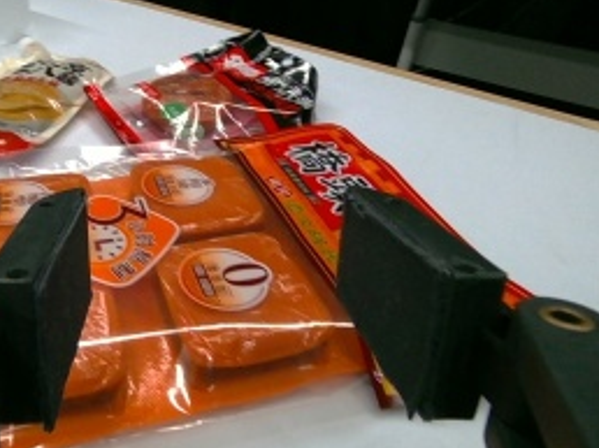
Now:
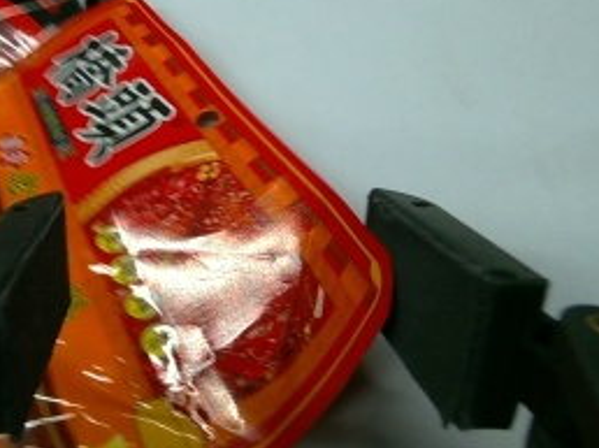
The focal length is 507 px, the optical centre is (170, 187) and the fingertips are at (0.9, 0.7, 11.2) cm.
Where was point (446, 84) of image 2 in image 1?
[550, 248]
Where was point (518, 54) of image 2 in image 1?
[592, 245]
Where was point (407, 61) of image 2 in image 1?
[524, 228]
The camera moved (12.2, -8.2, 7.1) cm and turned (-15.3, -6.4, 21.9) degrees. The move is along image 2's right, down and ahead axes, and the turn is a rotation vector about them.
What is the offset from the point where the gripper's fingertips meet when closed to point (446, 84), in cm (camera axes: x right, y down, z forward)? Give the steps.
In image 1: (550, 248)
Lens distortion: small
Corrected for the turn = (550, 248) rotated by (15.3, 6.4, -21.9) degrees = (633, -67)
Shift in x = 633 - 446 = 187 px
Pixels from centre = 633 - 170 = 463 px
Depth = (focal length * move right - pixels from centre * move ahead) / shift = (507 * 12.2 - 463 * 7.1) / 187 = (6185.4 - 3287.3) / 187 = 2898.1 / 187 = 15.5 cm
Right of the camera = (x - centre x) * depth / focal length = (446 - 170) * 15.5 / 507 = 8.4 cm
Down from the camera = (y - centre y) * depth / focal length = (84 - 187) * 15.5 / 507 = -3.1 cm
Offset = (right, down, depth) - fingertips = (8.4, -3.1, 15.5) - (0.9, 0.7, 11.2) = (7.5, -3.8, 4.3) cm
Is that point where the fingertips would close? no
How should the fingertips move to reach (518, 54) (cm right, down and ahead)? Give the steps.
In image 1: (592, 245)
Lens distortion: small
Corrected for the turn = (592, 245) rotated by (15.3, 6.4, -21.9) degrees = (685, -92)
Shift in x = 685 - 518 = 167 px
Pixels from centre = 685 - 170 = 515 px
Depth = (focal length * move right - pixels from centre * move ahead) / shift = (507 * 12.2 - 515 * 7.1) / 167 = (6185.4 - 3656.5) / 167 = 2528.9 / 167 = 15.1 cm
Right of the camera = (x - centre x) * depth / focal length = (518 - 170) * 15.1 / 507 = 10.4 cm
Down from the camera = (y - centre y) * depth / focal length = (54 - 187) * 15.1 / 507 = -4.0 cm
Offset = (right, down, depth) - fingertips = (10.4, -4.0, 15.1) - (0.9, 0.7, 11.2) = (9.5, -4.7, 3.9) cm
Is that point where the fingertips would close? no
